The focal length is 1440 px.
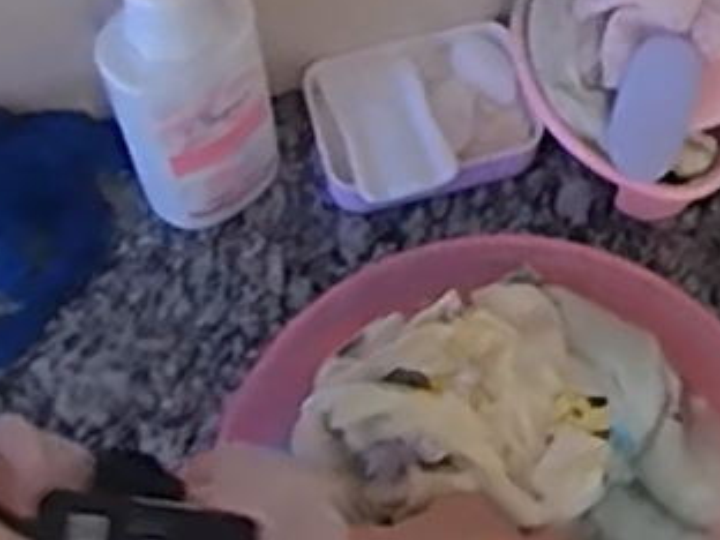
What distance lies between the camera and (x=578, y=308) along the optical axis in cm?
70.5

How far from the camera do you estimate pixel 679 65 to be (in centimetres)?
75.6

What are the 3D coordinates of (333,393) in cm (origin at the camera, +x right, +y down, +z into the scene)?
(-1.2, 5.6, 67.0)

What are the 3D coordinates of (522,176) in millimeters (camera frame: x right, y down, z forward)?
(96, -55, 845)

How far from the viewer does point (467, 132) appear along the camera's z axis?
847mm

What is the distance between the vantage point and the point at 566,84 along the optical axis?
78.2 cm

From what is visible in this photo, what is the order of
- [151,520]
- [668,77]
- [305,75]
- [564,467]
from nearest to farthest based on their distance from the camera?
[151,520], [564,467], [668,77], [305,75]

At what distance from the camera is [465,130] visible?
2.779ft

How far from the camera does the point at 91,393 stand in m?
0.805

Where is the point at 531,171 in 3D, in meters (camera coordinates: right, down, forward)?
(0.101, -0.058, 0.846)

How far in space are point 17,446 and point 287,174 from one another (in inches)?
14.04

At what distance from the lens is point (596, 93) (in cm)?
77.3

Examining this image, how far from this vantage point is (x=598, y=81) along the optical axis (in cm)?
77.0

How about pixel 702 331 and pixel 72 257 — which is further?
pixel 72 257

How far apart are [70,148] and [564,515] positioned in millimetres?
342

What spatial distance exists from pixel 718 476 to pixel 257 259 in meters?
0.290

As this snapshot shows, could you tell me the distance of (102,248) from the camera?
0.829 meters

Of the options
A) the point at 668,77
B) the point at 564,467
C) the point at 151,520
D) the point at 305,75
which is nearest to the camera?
the point at 151,520

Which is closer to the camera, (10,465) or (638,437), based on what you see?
(10,465)

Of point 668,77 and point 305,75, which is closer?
point 668,77

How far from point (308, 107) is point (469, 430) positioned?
26.2 centimetres

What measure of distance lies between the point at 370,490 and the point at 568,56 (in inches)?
10.50

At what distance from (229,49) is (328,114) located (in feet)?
0.489
